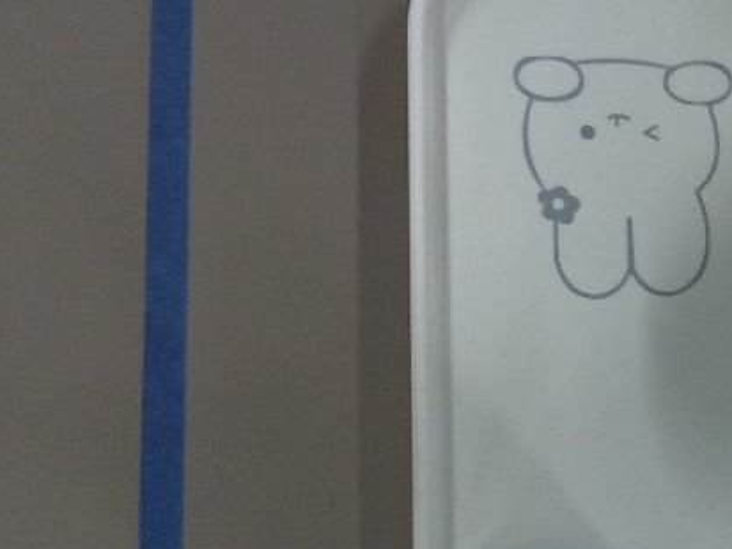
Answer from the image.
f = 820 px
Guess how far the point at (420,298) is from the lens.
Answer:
Depth: 0.193 m.
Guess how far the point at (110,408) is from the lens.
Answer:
Depth: 0.196 m.
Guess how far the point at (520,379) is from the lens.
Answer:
Depth: 0.203 m.
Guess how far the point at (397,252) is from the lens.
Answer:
Depth: 0.206 m.
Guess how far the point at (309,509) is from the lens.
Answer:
Depth: 0.197 m.
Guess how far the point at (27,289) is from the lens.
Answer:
Depth: 0.196 m.
